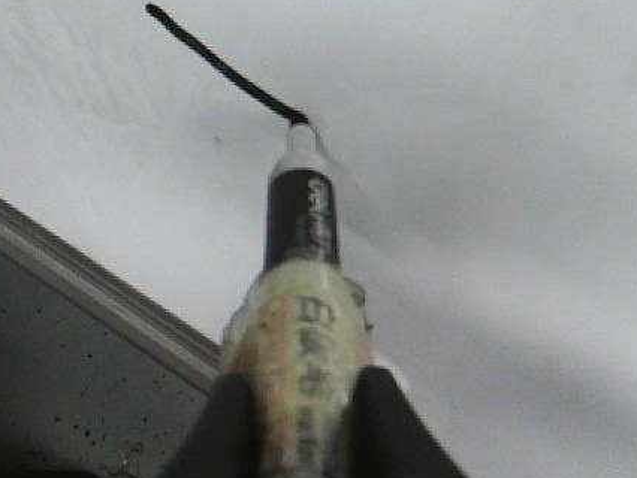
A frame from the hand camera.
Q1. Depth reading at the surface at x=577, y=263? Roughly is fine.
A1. It's about 16 centimetres away.

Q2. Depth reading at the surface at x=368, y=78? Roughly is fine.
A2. It's about 16 centimetres away.

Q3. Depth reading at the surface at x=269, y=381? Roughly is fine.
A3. It's about 11 centimetres away.

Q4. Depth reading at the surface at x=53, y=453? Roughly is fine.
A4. It's about 105 centimetres away.

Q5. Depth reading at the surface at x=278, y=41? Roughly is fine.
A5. It's about 16 centimetres away.

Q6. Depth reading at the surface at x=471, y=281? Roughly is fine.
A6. It's about 17 centimetres away.

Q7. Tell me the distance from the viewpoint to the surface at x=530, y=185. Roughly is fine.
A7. The depth is 15 centimetres.

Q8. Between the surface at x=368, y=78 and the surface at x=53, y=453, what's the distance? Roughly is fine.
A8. The distance is about 103 centimetres.

